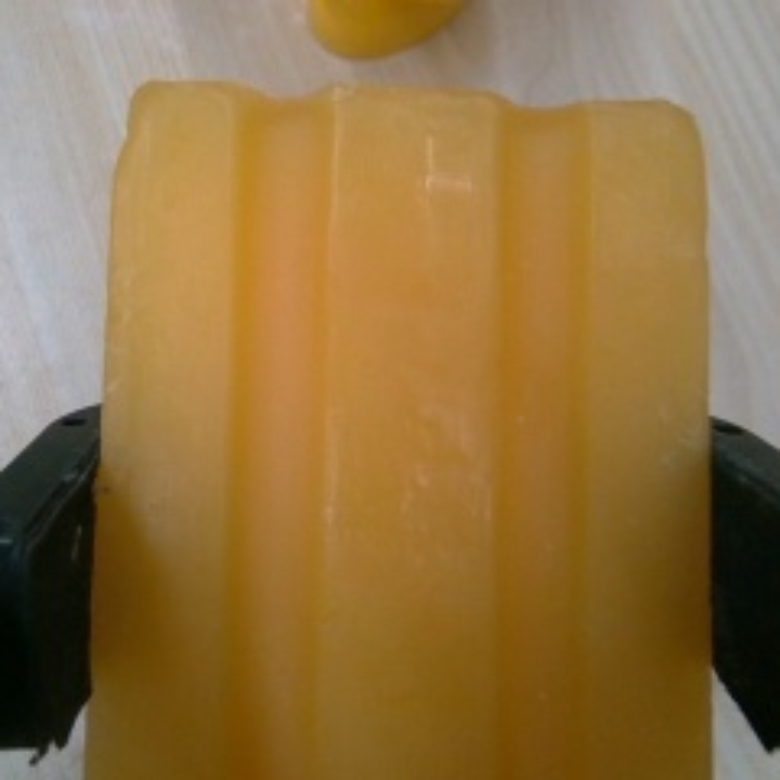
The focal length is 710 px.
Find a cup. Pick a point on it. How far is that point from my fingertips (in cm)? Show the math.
Where the fingertips would meet: pixel (373, 430), depth ≈ 11.2 cm
Cup: pixel (411, 440), depth ≈ 7.3 cm
Forward = object depth - fingertip depth = 7.3 - 11.2 = -3.9 cm
Right of the fingertips ≈ 0.1 cm
Down from the fingertips ≈ -0.1 cm
Total distance = √(forward² + right² + down²) = √((-3.9)² + 0.1² + (-0.1)²) = 3.9 cm
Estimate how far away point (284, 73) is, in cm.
18.2
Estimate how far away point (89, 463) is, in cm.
7.8
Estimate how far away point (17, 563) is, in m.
0.06
